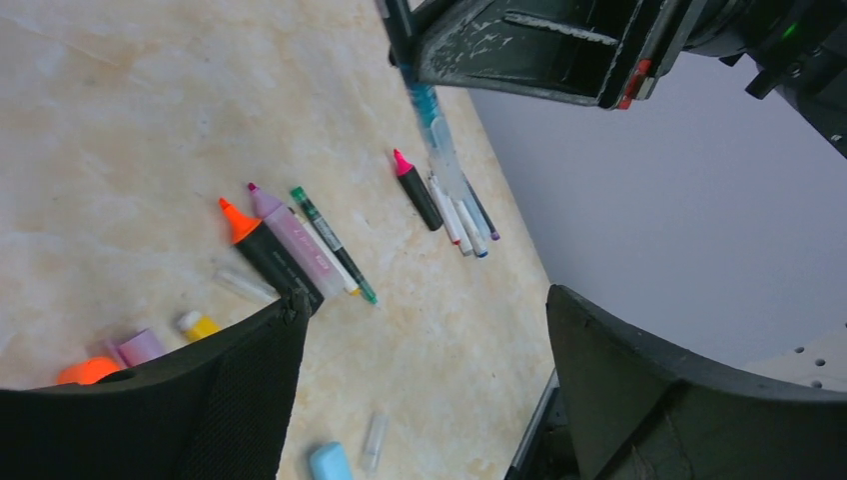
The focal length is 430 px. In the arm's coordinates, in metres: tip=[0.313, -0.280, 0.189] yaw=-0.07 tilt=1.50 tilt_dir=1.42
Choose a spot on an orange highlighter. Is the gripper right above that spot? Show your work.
Orange highlighter: pixel (257, 244)
Going straight down, the gripper lands at: (193, 384)
Offset right in the picture ≈ 0.007 m
Offset up in the picture ≈ 0.090 m
Picture right, in the arm's axes = (cos(yaw), sin(yaw)) = (cos(-0.07), sin(-0.07)) = (0.998, -0.070)
Picture up, in the arm's axes = (-sin(yaw), cos(yaw)) = (0.070, 0.998)
Move = offset right × picture right + offset up × picture up = 0.007 × (0.998, -0.070) + 0.090 × (0.070, 0.998) = (0.013, 0.089) m
New position = tip + move = (0.313, -0.280) + (0.013, 0.089) = (0.326, -0.191) m
Distance to move = √(0.013² + 0.089²) = 0.090 m
Lined up (within 0.02 m)? 0.090 ≥ 0.02, so no
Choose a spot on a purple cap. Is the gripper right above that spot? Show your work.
Purple cap: pixel (142, 349)
Going straight down, the gripper lands at: (193, 384)
Offset right in the picture ≈ -0.037 m
Offset up in the picture ≈ 0.004 m
Picture right, in the arm's axes = (cos(yaw), sin(yaw)) = (cos(-0.07), sin(-0.07)) = (0.998, -0.070)
Picture up, in the arm's axes = (-sin(yaw), cos(yaw)) = (0.070, 0.998)
Move = offset right × picture right + offset up × picture up = -0.037 × (0.998, -0.070) + 0.004 × (0.070, 0.998) = (-0.037, 0.007) m
New position = tip + move = (0.313, -0.280) + (-0.037, 0.007) = (0.276, -0.273) m
Distance to move = √((-0.037)² + 0.007²) = 0.038 m
Lined up (within 0.02 m)? 0.038 ≥ 0.02, so no
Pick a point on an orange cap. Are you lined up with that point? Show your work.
Orange cap: pixel (242, 222)
Going straight down, the gripper lands at: (193, 384)
Offset right in the picture ≈ -0.006 m (as if seen from straight overhead; perspective puts the point's pixel right of the landing spot)
Offset up in the picture ≈ 0.102 m
Picture right, in the arm's axes = (cos(yaw), sin(yaw)) = (cos(-0.07), sin(-0.07)) = (0.998, -0.070)
Picture up, in the arm's axes = (-sin(yaw), cos(yaw)) = (0.070, 0.998)
Move = offset right × picture right + offset up × picture up = -0.006 × (0.998, -0.070) + 0.102 × (0.070, 0.998) = (0.001, 0.102) m
New position = tip + move = (0.313, -0.280) + (0.001, 0.102) = (0.314, -0.178) m
Distance to move = √(0.001² + 0.102²) = 0.102 m
Lined up (within 0.02 m)? 0.102 ≥ 0.02, so no
